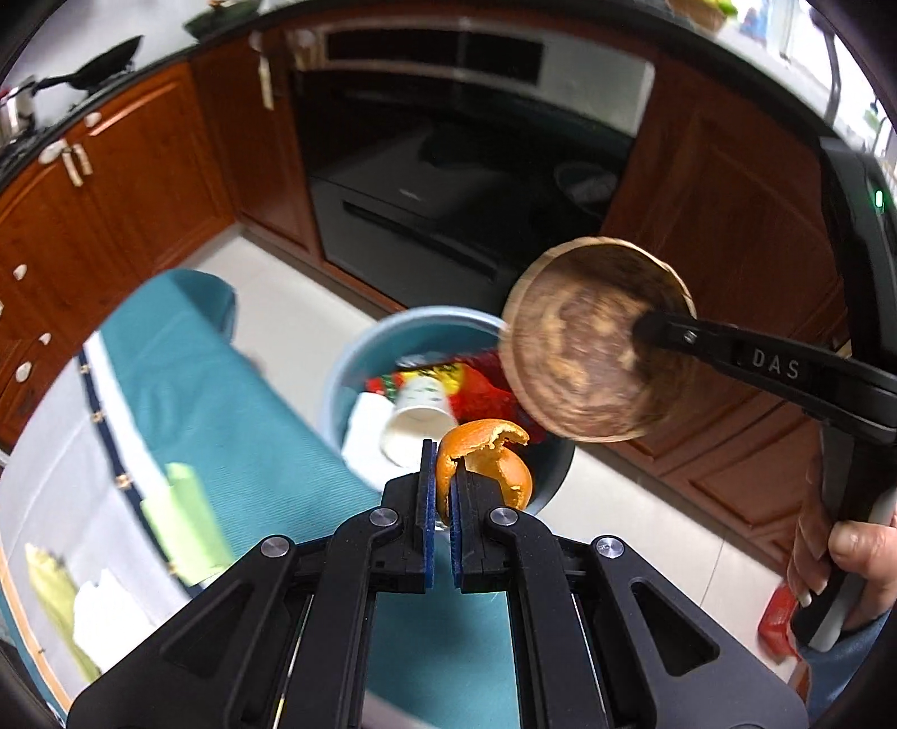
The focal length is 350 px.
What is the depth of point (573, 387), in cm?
17.2
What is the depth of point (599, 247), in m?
0.14
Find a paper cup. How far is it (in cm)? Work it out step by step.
Position in the image: (421, 414)
Edges: (384, 454), (444, 389)
Apparent size = √((444 - 384)² + (454 - 389)²) = 88 px
Physical size ≈ 8.7 cm
Distance = focal length · physical size / apparent size = 350 · 8.7 / 88 = 34.6 cm
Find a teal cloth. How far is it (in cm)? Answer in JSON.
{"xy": [203, 408], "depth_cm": 23.1}
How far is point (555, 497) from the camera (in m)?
0.68
